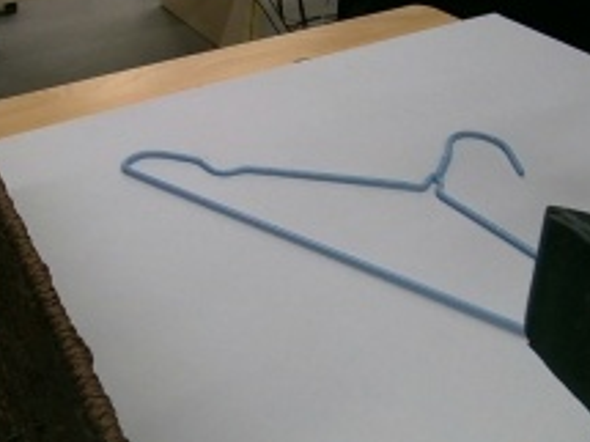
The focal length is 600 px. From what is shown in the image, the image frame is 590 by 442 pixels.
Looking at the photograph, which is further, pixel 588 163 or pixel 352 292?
pixel 588 163

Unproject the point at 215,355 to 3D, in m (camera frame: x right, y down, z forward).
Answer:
(-0.042, 0.069, 0.307)

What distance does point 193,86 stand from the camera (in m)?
0.554

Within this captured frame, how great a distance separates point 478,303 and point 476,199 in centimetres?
10.2

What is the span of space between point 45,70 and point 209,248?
5.122ft

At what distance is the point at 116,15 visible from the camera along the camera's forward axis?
6.674 feet

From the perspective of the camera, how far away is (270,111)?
1.645 feet

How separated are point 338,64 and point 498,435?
0.381 m

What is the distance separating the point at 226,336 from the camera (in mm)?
318

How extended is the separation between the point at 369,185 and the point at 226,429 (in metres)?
0.219

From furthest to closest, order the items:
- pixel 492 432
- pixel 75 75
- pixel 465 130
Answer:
pixel 75 75 > pixel 465 130 > pixel 492 432

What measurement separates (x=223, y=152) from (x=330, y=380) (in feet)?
0.670

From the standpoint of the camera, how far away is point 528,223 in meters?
0.428

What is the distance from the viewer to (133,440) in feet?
0.870

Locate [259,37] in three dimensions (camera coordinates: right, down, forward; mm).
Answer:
(-115, -576, 1853)

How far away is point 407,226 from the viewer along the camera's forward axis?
0.409 metres

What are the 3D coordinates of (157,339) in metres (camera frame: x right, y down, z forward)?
(-0.073, 0.062, 0.309)

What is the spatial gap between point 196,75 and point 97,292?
1.001 ft

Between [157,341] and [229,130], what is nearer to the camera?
[157,341]

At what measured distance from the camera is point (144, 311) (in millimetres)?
322

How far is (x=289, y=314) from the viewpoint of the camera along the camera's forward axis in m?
0.337

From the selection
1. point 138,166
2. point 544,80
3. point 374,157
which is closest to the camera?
point 138,166
